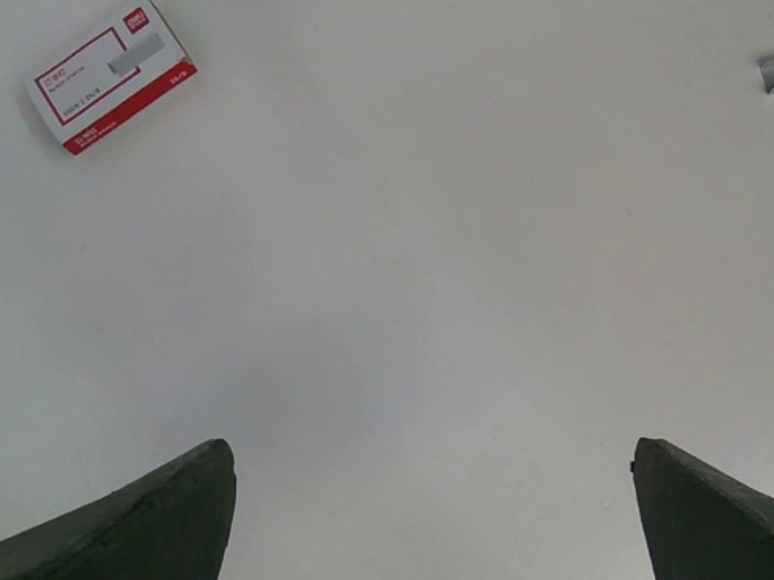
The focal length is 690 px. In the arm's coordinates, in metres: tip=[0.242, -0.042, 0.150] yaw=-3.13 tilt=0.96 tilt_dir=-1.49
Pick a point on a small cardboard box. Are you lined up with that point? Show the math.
Small cardboard box: at (127, 62)
Where the gripper would land if it went straight down: (470, 440)
Offset right in the picture: about -0.149 m
Offset up in the picture: about 0.166 m
Picture right, in the arm's axes = (cos(yaw), sin(yaw)) = (cos(-3.13), sin(-3.13)) = (-1.000, -0.012)
Picture up, in the arm's axes = (-sin(yaw), cos(yaw)) = (0.012, -1.000)
Move = offset right * picture right + offset up * picture up = -0.149 * (-1.000, -0.012) + 0.166 * (0.012, -1.000) = (0.151, -0.164) m
Target = tip + move = (0.242, -0.042) + (0.151, -0.164) = (0.393, -0.206) m
Length of the move = sqrt(0.151^2 + (-0.164)^2) = 0.223 m
Lined up (within 0.02 m)? 0.223 >= 0.02, so no
